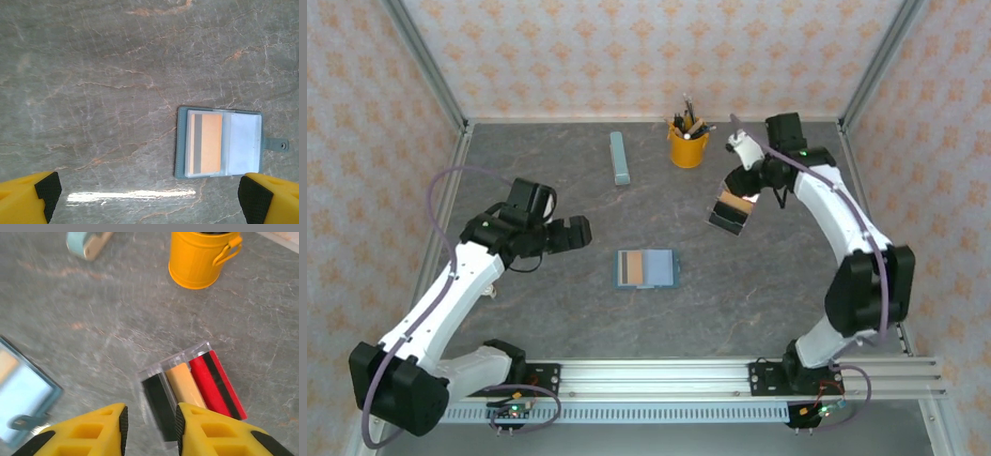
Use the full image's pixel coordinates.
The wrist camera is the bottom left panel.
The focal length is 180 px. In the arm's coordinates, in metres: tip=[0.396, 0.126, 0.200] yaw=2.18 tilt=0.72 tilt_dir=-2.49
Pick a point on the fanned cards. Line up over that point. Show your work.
Fanned cards: pixel (187, 383)
Spot straight below the gripper: (156, 399)
Offset right in the image ≈ 0.038 m
Offset up in the image ≈ 0.019 m
Image right, in the arm's axes = (cos(yaw), sin(yaw)) = (cos(2.18), sin(2.18)) = (-0.572, 0.820)
Image up, in the arm's axes = (-sin(yaw), cos(yaw)) = (-0.820, -0.572)
Move = offset right × image right + offset up × image up = 0.038 × (-0.572, 0.820) + 0.019 × (-0.820, -0.572) = (-0.037, 0.020) m
Goal = tip + move = (0.396, 0.126) + (-0.037, 0.020) = (0.359, 0.146) m
Distance to move = √((-0.037)² + 0.020²) = 0.042 m
Lined up already (within 0.02 m)? 0.042 ≥ 0.02, so no
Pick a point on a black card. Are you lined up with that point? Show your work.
Black card: pixel (159, 407)
Spot straight below the gripper: (156, 399)
Offset right in the image ≈ 0.002 m
Offset up in the image ≈ -0.009 m
Image right, in the arm's axes = (cos(yaw), sin(yaw)) = (cos(2.18), sin(2.18)) = (-0.572, 0.820)
Image up, in the arm's axes = (-sin(yaw), cos(yaw)) = (-0.820, -0.572)
Move = offset right × image right + offset up × image up = 0.002 × (-0.572, 0.820) + (-0.009) × (-0.820, -0.572) = (0.006, 0.007) m
Goal = tip + move = (0.396, 0.126) + (0.006, 0.007) = (0.402, 0.133) m
Distance to move = √(0.006² + 0.007²) = 0.009 m
Lined up (within 0.02 m)? 0.009 < 0.02, so yes
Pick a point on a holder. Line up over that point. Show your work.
Holder: pixel (23, 395)
Spot straight below the gripper: (156, 399)
Offset right in the image ≈ -0.203 m
Offset up in the image ≈ 0.004 m
Image right, in the arm's axes = (cos(yaw), sin(yaw)) = (cos(2.18), sin(2.18)) = (-0.572, 0.820)
Image up, in the arm's axes = (-sin(yaw), cos(yaw)) = (-0.820, -0.572)
Move = offset right × image right + offset up × image up = -0.203 × (-0.572, 0.820) + 0.004 × (-0.820, -0.572) = (0.113, -0.169) m
Goal = tip + move = (0.396, 0.126) + (0.113, -0.169) = (0.509, -0.043) m
Distance to move = √(0.113² + (-0.169)²) = 0.203 m
Lined up already (within 0.02 m)? 0.203 ≥ 0.02, so no
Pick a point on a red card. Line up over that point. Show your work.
Red card: pixel (215, 383)
Spot straight below the gripper: (156, 399)
Offset right in the image ≈ 0.070 m
Offset up in the image ≈ 0.018 m
Image right, in the arm's axes = (cos(yaw), sin(yaw)) = (cos(2.18), sin(2.18)) = (-0.572, 0.820)
Image up, in the arm's axes = (-sin(yaw), cos(yaw)) = (-0.820, -0.572)
Move = offset right × image right + offset up × image up = 0.070 × (-0.572, 0.820) + 0.018 × (-0.820, -0.572) = (-0.055, 0.047) m
Goal = tip + move = (0.396, 0.126) + (-0.055, 0.047) = (0.341, 0.173) m
Distance to move = √((-0.055)² + 0.047²) = 0.072 m
Lined up already (within 0.02 m)? 0.072 ≥ 0.02, so no
